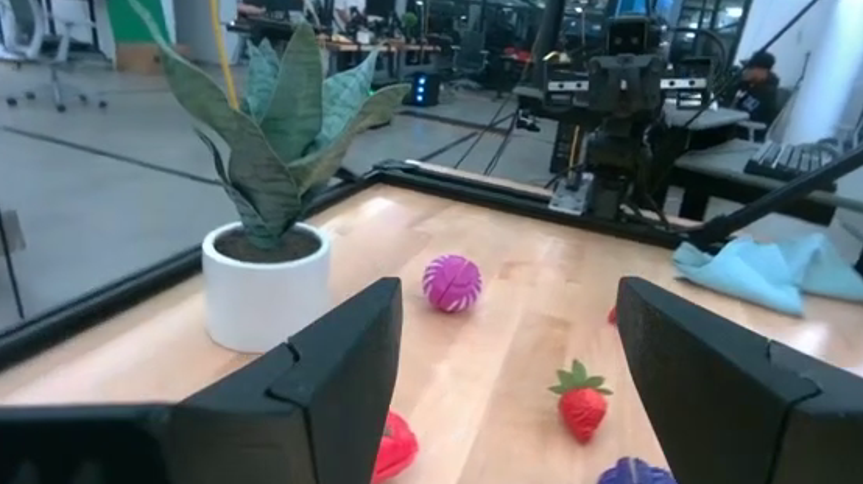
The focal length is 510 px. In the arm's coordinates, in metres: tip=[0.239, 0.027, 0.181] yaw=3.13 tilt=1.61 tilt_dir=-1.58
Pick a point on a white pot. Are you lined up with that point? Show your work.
White pot: at (270, 243)
Going straight down, the gripper lands: below the picture
Offset right in the picture ≈ -0.150 m
Offset up in the picture ≈ 0.265 m
Picture right, in the arm's axes = (cos(yaw), sin(yaw)) = (cos(3.13), sin(3.13)) = (-1.000, 0.012)
Picture up, in the arm's axes = (-sin(yaw), cos(yaw)) = (-0.012, -1.000)
Move = offset right * picture right + offset up * picture up = -0.150 * (-1.000, 0.012) + 0.265 * (-0.012, -1.000) = (0.147, -0.267) m
New position = tip + move = (0.239, 0.027) + (0.147, -0.267) = (0.386, -0.240) m
Length of the move = sqrt(0.147^2 + (-0.267)^2) = 0.305 m
Lined up (within 0.02 m)? 0.305 >= 0.02, so no
